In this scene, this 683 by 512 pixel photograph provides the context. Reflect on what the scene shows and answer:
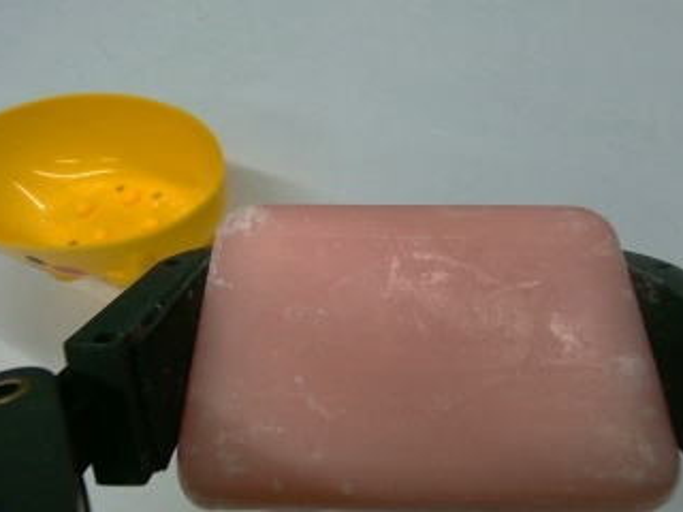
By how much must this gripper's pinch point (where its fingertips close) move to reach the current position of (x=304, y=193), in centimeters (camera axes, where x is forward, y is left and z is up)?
(11.2, 3.3, 3.6)

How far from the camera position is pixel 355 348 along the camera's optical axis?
0.240 feet

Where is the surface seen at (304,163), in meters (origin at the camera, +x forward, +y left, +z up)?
(0.234, 0.018, 0.047)

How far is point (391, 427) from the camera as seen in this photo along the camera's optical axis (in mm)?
67

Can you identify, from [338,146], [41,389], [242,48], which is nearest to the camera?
[41,389]

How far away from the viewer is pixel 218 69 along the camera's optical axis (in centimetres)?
29.6

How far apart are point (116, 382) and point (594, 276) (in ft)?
0.25

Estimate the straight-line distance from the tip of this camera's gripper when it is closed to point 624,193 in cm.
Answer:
13.9

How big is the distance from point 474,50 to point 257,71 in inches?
5.17

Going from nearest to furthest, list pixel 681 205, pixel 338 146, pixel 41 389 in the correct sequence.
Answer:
1. pixel 41 389
2. pixel 681 205
3. pixel 338 146

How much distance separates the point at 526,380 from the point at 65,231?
0.647 ft

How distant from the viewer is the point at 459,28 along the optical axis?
280mm

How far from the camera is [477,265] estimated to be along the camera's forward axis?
0.258 ft

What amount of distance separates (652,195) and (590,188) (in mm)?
25

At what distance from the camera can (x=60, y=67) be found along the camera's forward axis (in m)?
0.33

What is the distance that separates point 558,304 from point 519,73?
21.3 centimetres

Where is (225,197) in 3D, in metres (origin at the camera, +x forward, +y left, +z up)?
(0.169, 0.041, 0.021)

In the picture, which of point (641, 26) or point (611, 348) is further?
point (641, 26)

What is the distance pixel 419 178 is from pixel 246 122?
106 mm

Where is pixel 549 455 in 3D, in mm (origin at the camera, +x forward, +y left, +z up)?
(64, -29, -28)

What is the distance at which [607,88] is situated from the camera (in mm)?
231

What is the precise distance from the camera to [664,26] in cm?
25.2

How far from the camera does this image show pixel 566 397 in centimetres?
6.7

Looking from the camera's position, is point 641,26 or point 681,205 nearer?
point 681,205

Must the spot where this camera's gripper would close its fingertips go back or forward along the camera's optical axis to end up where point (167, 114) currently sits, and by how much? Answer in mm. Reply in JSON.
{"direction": "forward", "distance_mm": 75}

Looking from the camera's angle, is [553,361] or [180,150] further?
[180,150]

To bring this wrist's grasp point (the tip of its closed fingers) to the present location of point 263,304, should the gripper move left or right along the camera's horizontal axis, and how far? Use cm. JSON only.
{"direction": "left", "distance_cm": 2.9}
